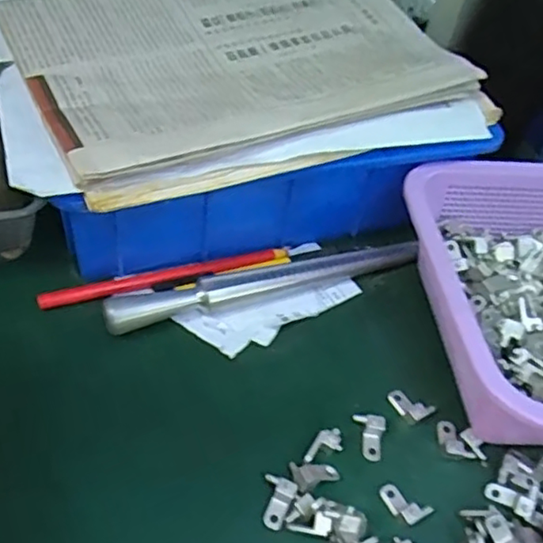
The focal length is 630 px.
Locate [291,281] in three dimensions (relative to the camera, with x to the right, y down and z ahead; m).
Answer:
(0.013, 0.006, 0.409)

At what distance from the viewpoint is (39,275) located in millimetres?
402

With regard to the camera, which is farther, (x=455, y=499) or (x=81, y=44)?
(x=81, y=44)

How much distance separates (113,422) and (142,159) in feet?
0.483

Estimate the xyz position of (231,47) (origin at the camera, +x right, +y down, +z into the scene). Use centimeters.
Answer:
(-2.7, -15.0, 41.7)

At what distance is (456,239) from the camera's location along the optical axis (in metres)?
0.421

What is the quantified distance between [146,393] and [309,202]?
15.5cm

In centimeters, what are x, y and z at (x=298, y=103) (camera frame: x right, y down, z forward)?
(1.6, -10.1, 37.8)

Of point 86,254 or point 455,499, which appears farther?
point 86,254

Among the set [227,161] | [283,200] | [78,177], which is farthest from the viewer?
[283,200]

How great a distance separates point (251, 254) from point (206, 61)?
0.424 feet

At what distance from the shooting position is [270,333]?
1.301ft

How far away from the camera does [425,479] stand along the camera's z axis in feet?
1.147

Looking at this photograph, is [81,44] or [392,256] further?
[392,256]

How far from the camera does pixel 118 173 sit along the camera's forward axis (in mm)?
322

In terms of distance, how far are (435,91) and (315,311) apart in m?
0.161

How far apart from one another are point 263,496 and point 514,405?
5.22 inches

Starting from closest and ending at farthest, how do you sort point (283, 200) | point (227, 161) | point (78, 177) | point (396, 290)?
point (78, 177)
point (227, 161)
point (283, 200)
point (396, 290)

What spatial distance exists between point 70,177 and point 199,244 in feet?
0.343

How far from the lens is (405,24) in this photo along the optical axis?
17.75 inches

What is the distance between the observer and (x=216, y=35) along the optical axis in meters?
0.424

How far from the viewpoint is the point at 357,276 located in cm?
43.0

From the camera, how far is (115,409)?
35.5 cm
